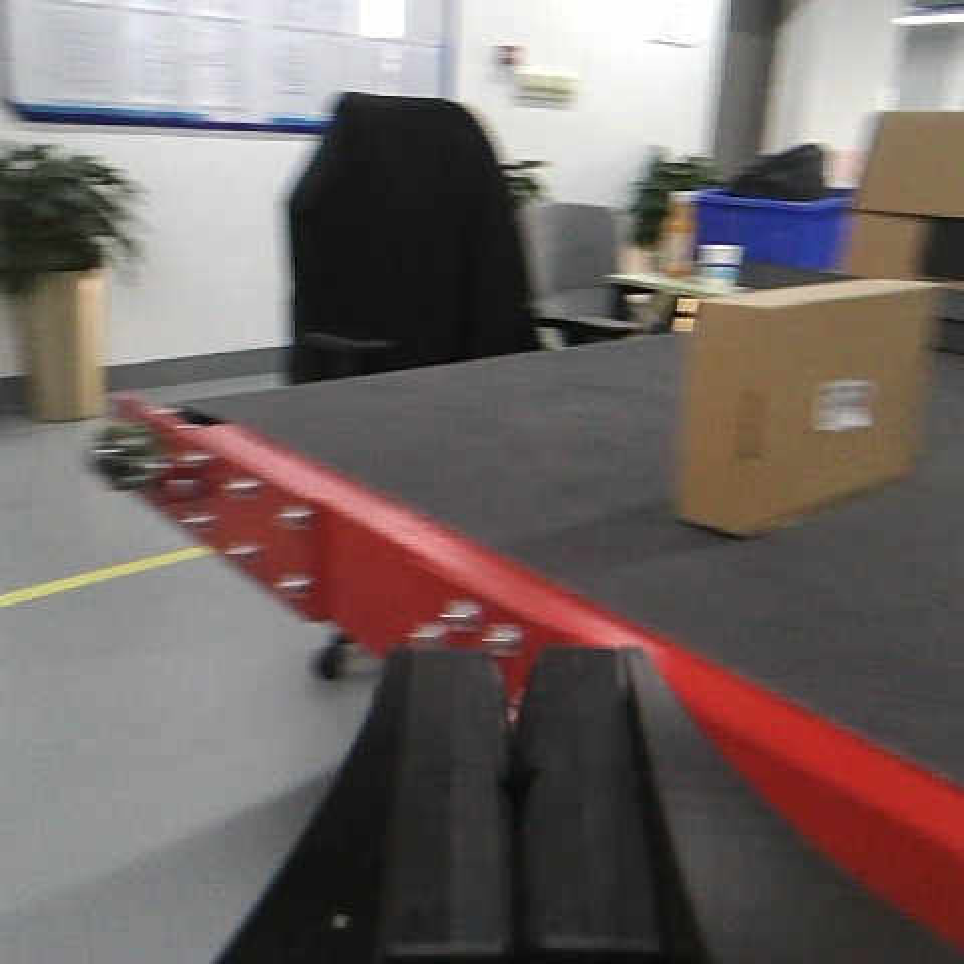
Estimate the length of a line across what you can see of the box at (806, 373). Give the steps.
Physical size ≈ 15.3 cm
Opposite edges: (795, 519), (814, 285)
Size in the image = sqrt((814 - 795)^2 + (519 - 285)^2) = 235 px
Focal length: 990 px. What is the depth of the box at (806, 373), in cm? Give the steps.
Distance = focal length * physical size / size in the image = 990 * 15.3 / 235 = 64.5 cm
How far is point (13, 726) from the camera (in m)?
1.875
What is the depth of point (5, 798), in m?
1.671
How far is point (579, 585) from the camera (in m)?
0.555
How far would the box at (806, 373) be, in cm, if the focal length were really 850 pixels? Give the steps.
Distance = focal length * physical size / size in the image = 850 * 15.3 / 235 = 55.3 cm
